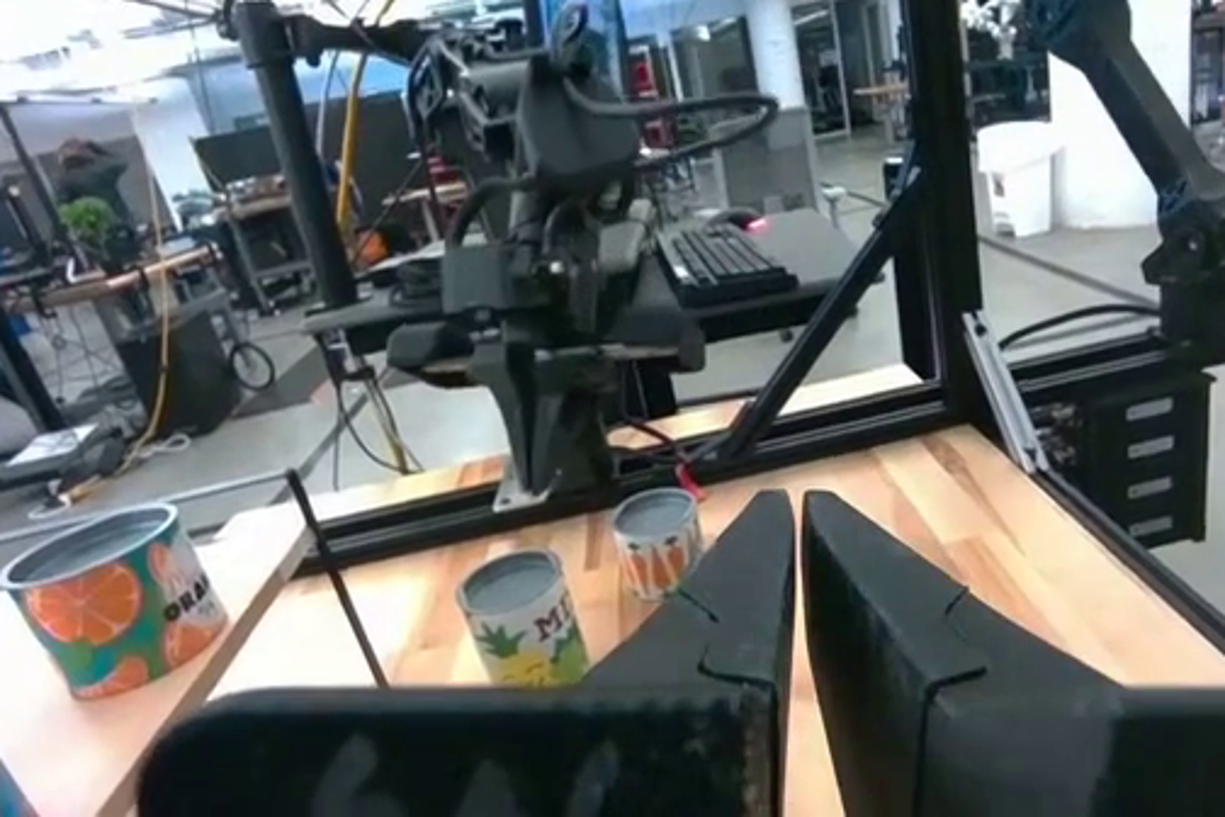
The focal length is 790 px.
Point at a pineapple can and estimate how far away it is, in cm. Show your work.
Position in the image: (514, 599)
Edge pixels: (476, 639), (573, 608)
Size in the image = sqrt((573 - 476)^2 + (639 - 608)^2) = 102 px
Actual size ≈ 5.8 cm
Distance = focal length * actual size / size in the image = 790 * 5.8 / 102 = 44.9 cm
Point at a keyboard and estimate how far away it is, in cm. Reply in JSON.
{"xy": [720, 268], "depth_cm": 110.7}
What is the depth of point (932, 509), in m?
0.612
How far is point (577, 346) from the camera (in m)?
0.456
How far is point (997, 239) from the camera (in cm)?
465.4
